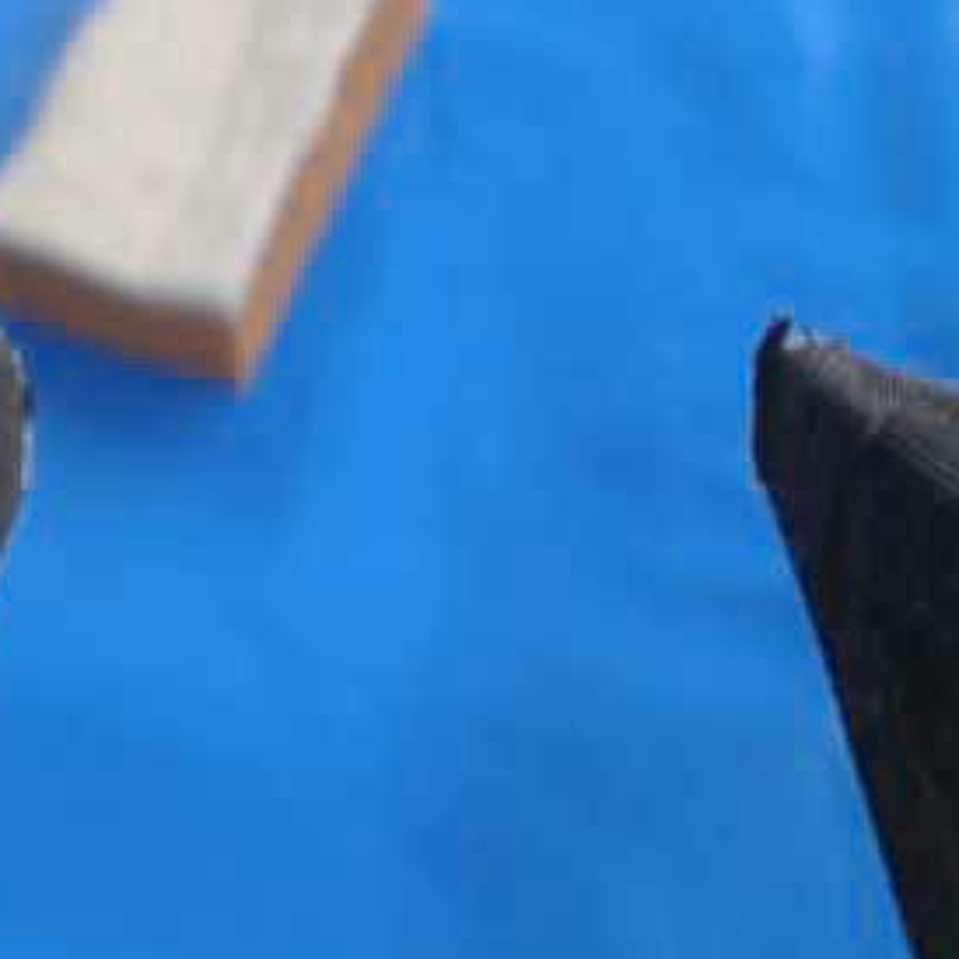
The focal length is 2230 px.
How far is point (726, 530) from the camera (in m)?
0.420
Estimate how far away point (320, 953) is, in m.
0.371
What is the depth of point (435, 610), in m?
0.408
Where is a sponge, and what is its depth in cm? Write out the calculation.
Position in the image: (211, 113)
Edges: (67, 44), (349, 178)
Span in pixels = sqrt((349 - 67)^2 + (178 - 44)^2) = 312 px
Physical span: about 6.3 cm
Depth = focal length * physical span / span in pixels = 2230 * 6.3 / 312 = 45.0 cm
